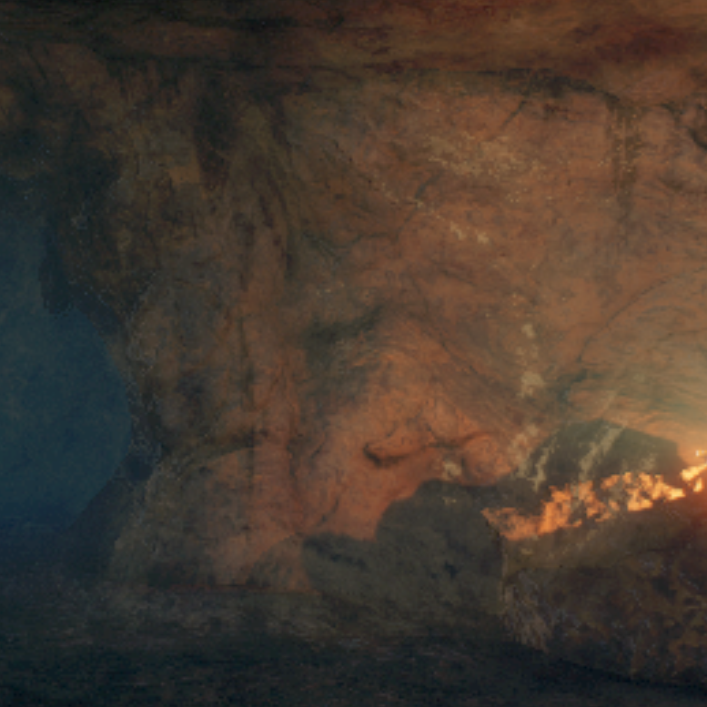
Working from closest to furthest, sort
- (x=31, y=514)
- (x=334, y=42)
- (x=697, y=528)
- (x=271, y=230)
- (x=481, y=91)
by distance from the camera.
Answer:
(x=697, y=528) → (x=334, y=42) → (x=481, y=91) → (x=271, y=230) → (x=31, y=514)

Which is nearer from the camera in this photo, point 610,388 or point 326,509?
point 326,509

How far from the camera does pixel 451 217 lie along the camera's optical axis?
1042 cm

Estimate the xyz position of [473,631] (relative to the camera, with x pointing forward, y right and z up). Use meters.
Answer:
(8.07, 0.87, -2.18)

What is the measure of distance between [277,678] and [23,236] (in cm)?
1015

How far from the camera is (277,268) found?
10294 millimetres

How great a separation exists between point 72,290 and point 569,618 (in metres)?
7.83

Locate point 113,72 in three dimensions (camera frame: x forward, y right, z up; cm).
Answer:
(809, -237, 278)

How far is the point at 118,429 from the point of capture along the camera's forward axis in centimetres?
1730

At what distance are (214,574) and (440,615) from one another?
2.12 meters

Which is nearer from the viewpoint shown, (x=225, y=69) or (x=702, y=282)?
(x=225, y=69)

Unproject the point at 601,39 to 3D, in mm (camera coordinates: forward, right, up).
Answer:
(8751, 2367, 3097)

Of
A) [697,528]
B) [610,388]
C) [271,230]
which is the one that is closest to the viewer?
[697,528]

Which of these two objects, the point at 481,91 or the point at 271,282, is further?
the point at 271,282

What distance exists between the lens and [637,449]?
33.9ft

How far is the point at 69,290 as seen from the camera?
40.1ft

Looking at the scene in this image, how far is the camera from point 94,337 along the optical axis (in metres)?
17.3

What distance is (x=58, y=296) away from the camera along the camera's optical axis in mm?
12943

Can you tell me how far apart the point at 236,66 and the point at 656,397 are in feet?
19.7

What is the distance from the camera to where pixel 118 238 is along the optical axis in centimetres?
927

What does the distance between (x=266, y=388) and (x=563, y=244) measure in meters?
4.04

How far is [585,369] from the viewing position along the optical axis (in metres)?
11.2

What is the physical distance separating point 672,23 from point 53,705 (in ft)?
24.6
